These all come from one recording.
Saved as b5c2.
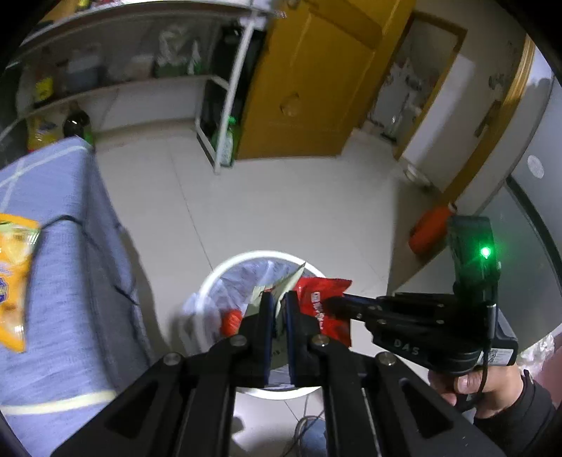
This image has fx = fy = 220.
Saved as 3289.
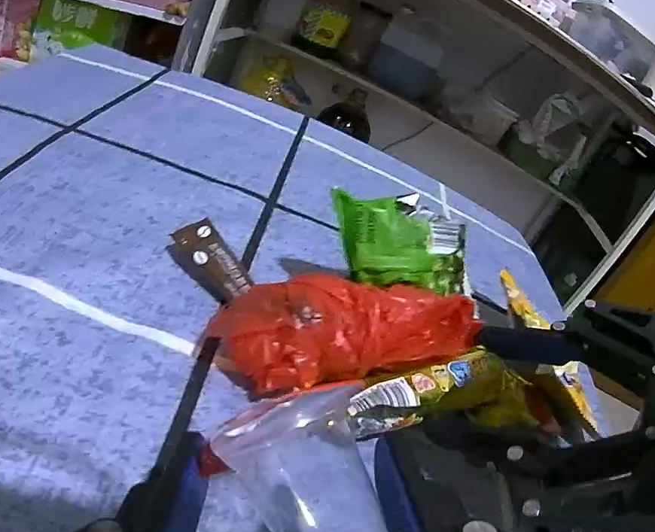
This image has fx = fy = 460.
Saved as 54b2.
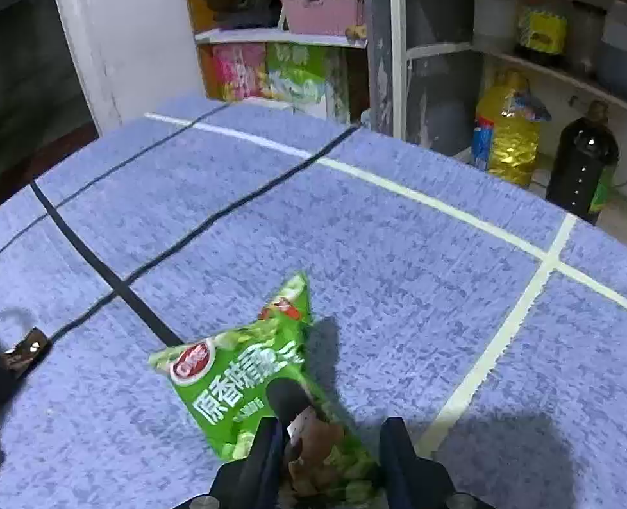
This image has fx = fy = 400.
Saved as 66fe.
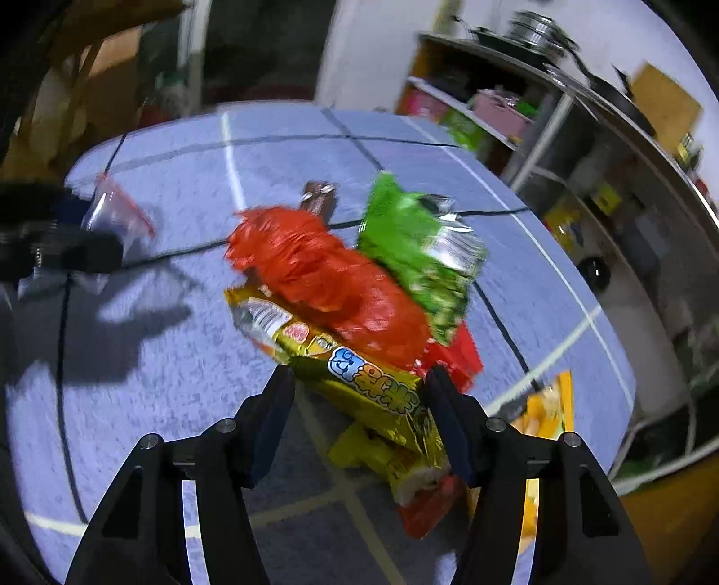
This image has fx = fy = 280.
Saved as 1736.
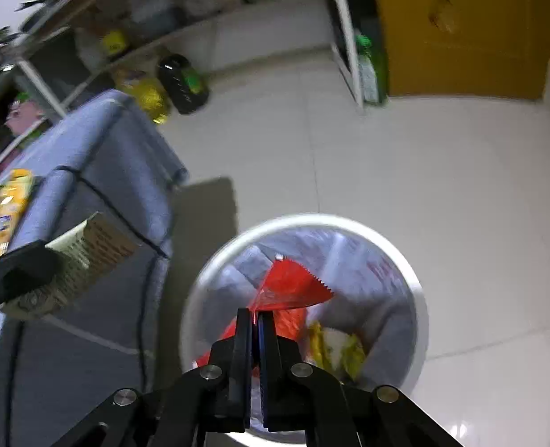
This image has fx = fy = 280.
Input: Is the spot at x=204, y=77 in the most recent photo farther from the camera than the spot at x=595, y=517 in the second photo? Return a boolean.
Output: true
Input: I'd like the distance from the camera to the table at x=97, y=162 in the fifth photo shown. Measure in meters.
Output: approximately 0.273 metres
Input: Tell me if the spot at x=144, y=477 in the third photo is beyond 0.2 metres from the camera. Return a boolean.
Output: false
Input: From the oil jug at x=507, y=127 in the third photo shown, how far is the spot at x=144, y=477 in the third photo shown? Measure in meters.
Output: approximately 0.984 metres
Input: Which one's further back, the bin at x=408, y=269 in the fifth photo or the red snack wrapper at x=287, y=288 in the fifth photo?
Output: the bin
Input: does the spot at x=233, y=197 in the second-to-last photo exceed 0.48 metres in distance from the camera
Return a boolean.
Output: false
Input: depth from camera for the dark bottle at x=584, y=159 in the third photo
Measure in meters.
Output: approximately 0.727 metres
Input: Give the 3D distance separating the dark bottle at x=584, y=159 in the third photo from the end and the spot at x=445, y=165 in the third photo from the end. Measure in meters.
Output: approximately 0.721 metres
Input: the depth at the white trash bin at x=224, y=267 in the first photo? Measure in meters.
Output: approximately 0.330 metres
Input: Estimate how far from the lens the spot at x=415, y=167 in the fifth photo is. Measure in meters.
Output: approximately 0.641 metres
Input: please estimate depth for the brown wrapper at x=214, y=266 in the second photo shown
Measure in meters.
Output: approximately 0.231 metres
